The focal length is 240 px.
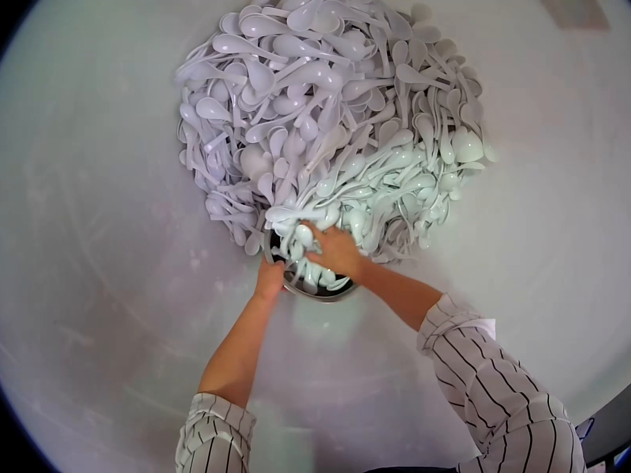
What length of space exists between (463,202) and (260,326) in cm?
52.8

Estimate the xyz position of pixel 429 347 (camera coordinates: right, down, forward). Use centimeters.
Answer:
(14.4, 14.7, 26.6)

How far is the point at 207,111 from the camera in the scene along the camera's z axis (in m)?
0.342

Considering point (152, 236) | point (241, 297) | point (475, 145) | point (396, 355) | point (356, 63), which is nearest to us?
point (356, 63)

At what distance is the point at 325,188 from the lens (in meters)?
0.497

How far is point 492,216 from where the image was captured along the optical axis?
0.417 m

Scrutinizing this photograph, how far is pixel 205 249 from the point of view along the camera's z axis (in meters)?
0.490

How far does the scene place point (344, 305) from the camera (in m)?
0.603

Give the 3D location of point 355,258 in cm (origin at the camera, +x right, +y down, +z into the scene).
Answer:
(7.2, 4.0, 43.7)

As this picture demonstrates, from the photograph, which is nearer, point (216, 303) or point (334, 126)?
point (334, 126)

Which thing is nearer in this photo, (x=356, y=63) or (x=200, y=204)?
(x=356, y=63)

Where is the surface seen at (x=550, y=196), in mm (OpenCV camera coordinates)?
(462, -71, 305)

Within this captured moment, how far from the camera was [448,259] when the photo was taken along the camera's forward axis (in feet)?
1.696

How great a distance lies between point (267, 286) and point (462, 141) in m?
0.495

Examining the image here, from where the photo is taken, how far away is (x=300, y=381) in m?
0.448

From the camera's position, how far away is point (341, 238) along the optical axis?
481 millimetres

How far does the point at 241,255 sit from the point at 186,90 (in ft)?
1.299

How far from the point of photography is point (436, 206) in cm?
54.8

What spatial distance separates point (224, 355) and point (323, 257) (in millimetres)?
267

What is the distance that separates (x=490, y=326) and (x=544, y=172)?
344 millimetres

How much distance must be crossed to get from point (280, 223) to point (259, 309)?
179mm

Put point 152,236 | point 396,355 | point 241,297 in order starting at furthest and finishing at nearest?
point 241,297, point 396,355, point 152,236

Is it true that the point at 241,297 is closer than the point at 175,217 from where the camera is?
No
